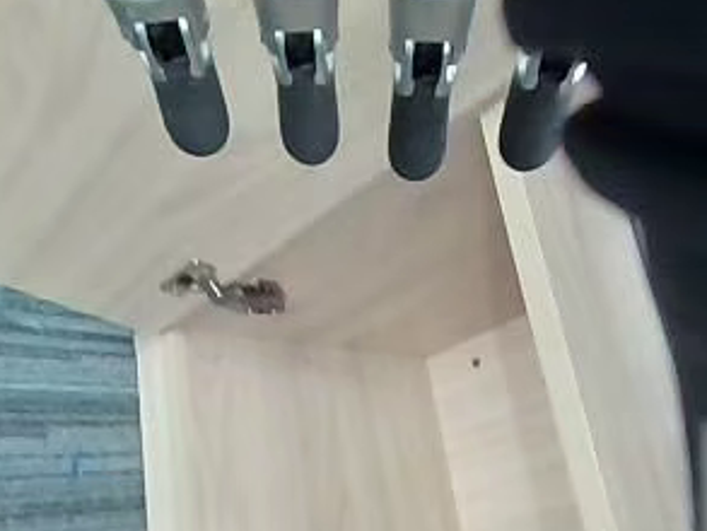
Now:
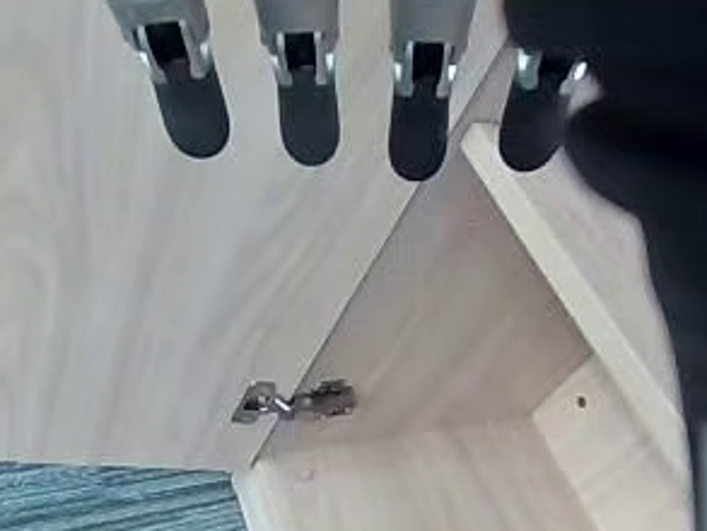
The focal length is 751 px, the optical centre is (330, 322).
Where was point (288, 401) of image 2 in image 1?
[221, 287]
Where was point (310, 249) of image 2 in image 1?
hidden
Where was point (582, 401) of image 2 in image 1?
[477, 362]
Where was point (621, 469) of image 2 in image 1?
[490, 431]
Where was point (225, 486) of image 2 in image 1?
[127, 342]
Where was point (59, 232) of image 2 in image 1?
[62, 55]
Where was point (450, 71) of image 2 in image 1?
on the gripper
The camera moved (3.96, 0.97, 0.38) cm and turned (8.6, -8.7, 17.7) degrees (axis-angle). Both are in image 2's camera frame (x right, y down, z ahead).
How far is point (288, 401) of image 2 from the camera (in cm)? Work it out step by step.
Match in image 1: (221, 287)
Lens distortion: small
With the camera's turn undone = (221, 287) rotated by (-8.6, 8.7, -17.7) degrees = (346, 416)
Disparity in x = 346 − 288 = 58 px
Pixels from centre = 346 − 330 = 16 px
Depth = (focal length × move right − pixels from centre × move ahead) ÷ disparity = (751 × 3.96 − 16 × 0.38) ÷ 58 = (2973.96 − 6.08) ÷ 58 = 2967.88 ÷ 58 = 51.2 cm
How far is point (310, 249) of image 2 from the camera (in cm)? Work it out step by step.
Match in image 1: hidden, so can't triangulate
Depth by eye ≈ 39.4 cm
